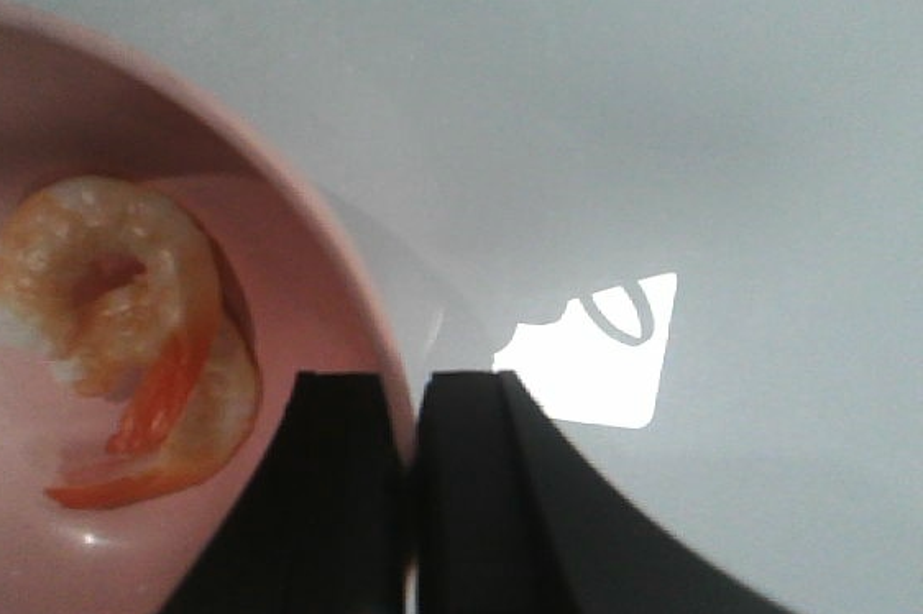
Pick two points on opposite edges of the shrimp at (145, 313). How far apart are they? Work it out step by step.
Real size ≈ 3.8 cm
Opposite edges: (64, 380), (214, 257)
Size in the image = sqrt((214 - 64)^2 + (380 - 257)^2) = 194 px
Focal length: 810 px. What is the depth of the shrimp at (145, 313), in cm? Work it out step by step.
Distance from the camera = focal length * real size / size in the image = 810 * 3.8 / 194 = 15.9 cm
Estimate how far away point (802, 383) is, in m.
0.169
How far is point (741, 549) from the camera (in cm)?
17.8
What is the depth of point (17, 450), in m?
0.171
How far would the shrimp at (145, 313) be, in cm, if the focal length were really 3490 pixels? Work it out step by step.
Distance from the camera = focal length * real size / size in the image = 3490 * 3.8 / 194 = 68.4 cm
